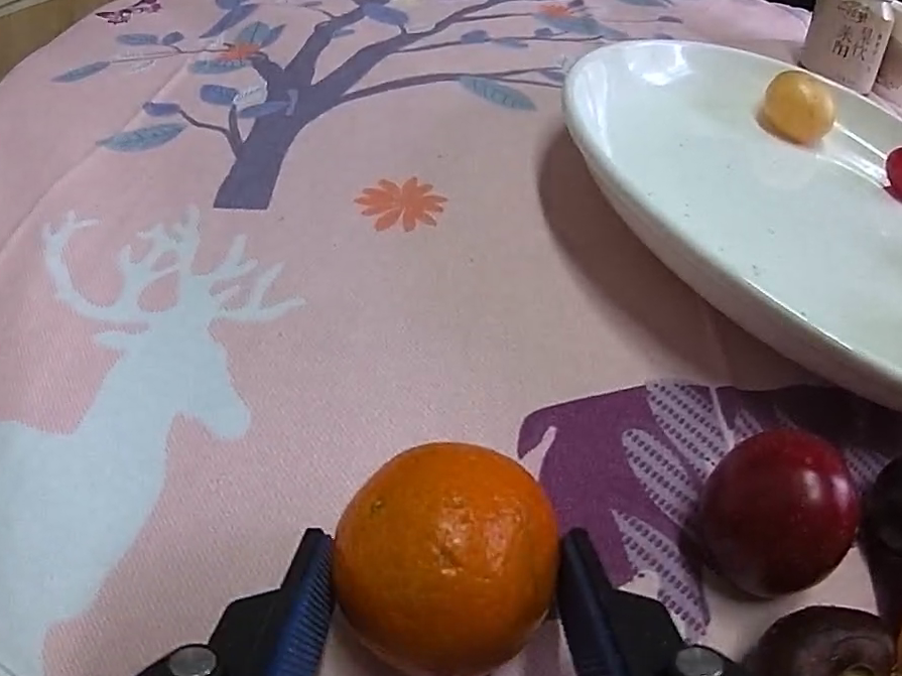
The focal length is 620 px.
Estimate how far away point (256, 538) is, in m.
0.138
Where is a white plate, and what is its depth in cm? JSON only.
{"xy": [796, 241], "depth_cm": 21.3}
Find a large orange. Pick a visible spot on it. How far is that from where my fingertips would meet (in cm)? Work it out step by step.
Where the fingertips would meet: at (441, 555), depth ≈ 13.1 cm
Large orange: at (449, 537), depth ≈ 9.9 cm
Ahead = object depth - fingertip depth = 9.9 - 13.1 = -3.2 cm
Right of the fingertips ≈ 0.1 cm
Down from the fingertips ≈ -1.2 cm
Total distance = sqrt(ahead^2 + right^2 + down^2) = sqrt((-3.2)^2 + 0.1^2 + (-1.2)^2) = 3.4 cm
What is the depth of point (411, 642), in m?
0.098
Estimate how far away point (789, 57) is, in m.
0.391
